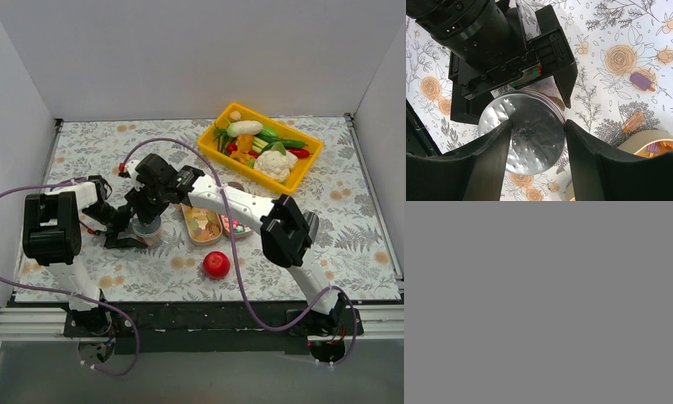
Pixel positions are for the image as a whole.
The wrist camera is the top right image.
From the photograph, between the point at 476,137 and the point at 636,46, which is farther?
the point at 476,137

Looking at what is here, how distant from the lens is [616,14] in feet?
0.69

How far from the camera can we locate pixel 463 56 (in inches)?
5.47

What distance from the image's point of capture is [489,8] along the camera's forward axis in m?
0.12

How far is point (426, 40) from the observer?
265mm

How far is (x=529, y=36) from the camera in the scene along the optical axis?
0.24 meters

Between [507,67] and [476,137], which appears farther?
[476,137]

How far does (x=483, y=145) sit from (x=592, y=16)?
0.21 metres

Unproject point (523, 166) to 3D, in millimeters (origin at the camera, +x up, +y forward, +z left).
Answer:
(-63, 162, 16)

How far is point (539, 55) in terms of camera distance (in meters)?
0.16

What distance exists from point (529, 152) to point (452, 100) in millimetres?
106

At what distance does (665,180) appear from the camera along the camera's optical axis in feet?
0.12

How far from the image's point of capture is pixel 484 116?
0.16 meters

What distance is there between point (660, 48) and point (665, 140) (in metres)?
0.12

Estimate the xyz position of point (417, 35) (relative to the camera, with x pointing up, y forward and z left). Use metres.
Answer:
(0.110, 0.266, 0.200)

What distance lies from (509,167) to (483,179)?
92mm

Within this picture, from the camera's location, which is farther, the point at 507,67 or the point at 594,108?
the point at 594,108
